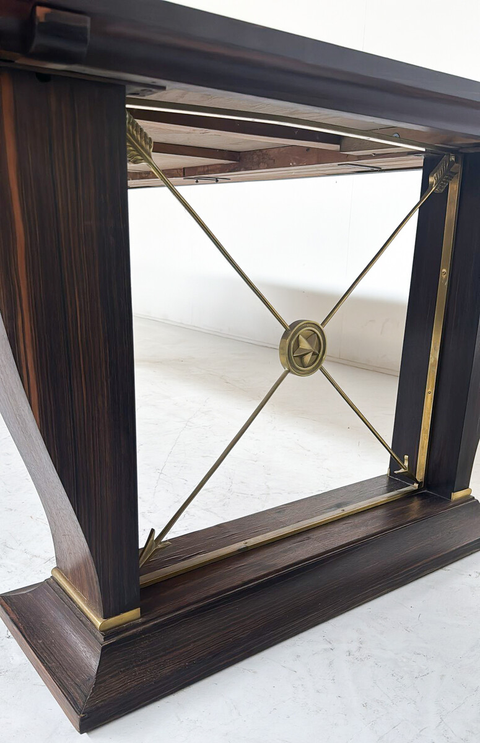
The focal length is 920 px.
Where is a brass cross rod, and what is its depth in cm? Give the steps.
Pixel: (144, 155)
Edges: (126, 112), (287, 329)
Apparent size = √((287 - 126)² + (329 - 112)²) = 270 px
True size ≈ 37.7 cm
Depth = focal length × true size / apparent size = 920 × 37.7 / 270 = 128.5 cm
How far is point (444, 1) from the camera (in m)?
1.362
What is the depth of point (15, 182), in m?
1.119
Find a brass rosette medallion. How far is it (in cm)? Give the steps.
Pixel: (303, 348)
Edges: (297, 375), (309, 320)
Apparent size = √((309 - 297)² + (375 - 320)²) = 56 px
True size ≈ 9.4 cm
Depth = focal length × true size / apparent size = 920 × 9.4 / 56 = 154.4 cm
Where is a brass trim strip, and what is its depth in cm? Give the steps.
Pixel: (283, 121)
Edges: (127, 99), (453, 148)
Apparent size = √((453 - 127)² + (148 - 99)²) = 330 px
True size ≈ 48.2 cm
Depth = focal length × true size / apparent size = 920 × 48.2 / 330 = 134.4 cm
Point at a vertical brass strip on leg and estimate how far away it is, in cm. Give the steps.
Pixel: (438, 316)
Edges: (420, 482), (458, 156)
Apparent size = √((458 - 420)² + (482 - 156)²) = 328 px
True size ≈ 59.1 cm
Depth = focal length × true size / apparent size = 920 × 59.1 / 328 = 165.8 cm
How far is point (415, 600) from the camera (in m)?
1.529
